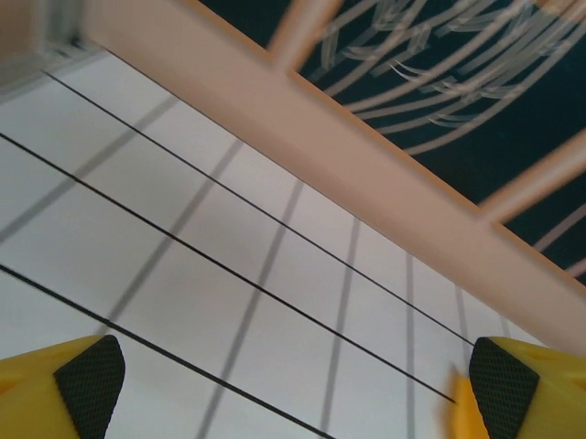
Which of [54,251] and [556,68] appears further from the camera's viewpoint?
[556,68]

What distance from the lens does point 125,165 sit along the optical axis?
36.5cm

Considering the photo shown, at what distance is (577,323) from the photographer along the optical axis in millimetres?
588

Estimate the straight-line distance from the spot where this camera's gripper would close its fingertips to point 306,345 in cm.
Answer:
27.4

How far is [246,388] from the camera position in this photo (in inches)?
11.68

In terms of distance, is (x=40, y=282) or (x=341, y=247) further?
(x=341, y=247)

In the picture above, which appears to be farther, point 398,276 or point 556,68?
point 398,276

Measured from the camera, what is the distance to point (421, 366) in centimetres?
41.9

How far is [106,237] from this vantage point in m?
0.310

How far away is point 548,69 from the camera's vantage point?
0.382 metres

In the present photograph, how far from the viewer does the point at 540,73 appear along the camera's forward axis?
1.265 ft

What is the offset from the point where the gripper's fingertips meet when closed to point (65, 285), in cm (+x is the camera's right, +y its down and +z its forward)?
(-17.1, 1.4, 17.6)

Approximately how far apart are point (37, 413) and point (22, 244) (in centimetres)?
26.0

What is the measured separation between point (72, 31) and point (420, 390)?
0.601 meters

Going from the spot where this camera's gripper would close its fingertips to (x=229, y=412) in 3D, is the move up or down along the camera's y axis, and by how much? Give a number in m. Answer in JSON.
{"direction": "down", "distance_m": 0.114}

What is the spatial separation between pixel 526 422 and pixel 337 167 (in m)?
0.450

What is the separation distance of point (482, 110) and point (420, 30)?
11.9 centimetres

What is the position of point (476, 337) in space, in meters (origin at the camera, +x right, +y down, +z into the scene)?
(0.263, 0.164, 0.511)

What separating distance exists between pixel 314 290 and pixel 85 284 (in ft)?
0.734

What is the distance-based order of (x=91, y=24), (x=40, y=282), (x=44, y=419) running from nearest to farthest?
(x=44, y=419)
(x=40, y=282)
(x=91, y=24)

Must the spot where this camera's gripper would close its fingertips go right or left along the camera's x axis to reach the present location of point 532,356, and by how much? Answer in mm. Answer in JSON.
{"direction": "right", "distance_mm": 50}

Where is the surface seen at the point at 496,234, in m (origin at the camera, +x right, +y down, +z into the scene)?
(0.296, 0.019, 0.519)

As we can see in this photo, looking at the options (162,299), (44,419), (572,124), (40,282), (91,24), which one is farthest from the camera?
(91,24)

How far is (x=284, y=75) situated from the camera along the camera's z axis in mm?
445

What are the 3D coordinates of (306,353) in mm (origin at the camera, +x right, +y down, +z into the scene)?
(14, 127, 347)

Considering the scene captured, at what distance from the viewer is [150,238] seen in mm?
332

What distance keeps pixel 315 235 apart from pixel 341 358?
0.153 meters
